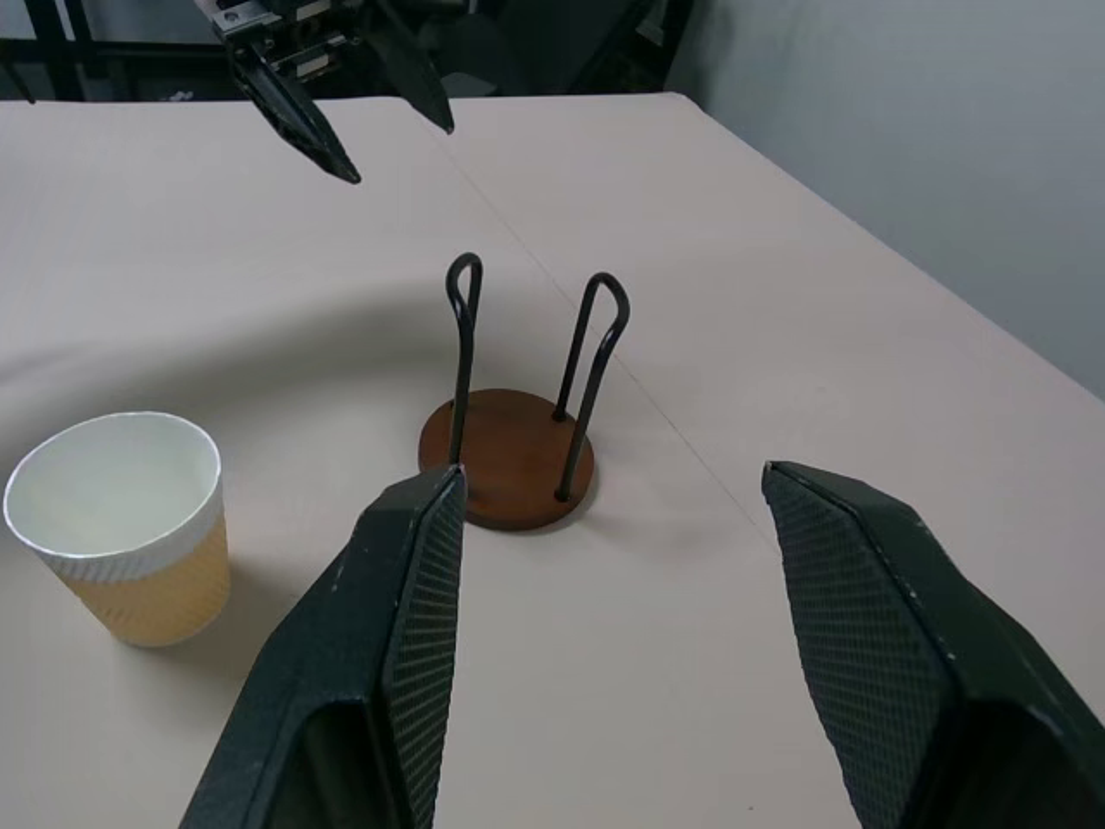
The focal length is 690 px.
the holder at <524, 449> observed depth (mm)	393
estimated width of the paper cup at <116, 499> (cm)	9.6
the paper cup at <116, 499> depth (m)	0.281
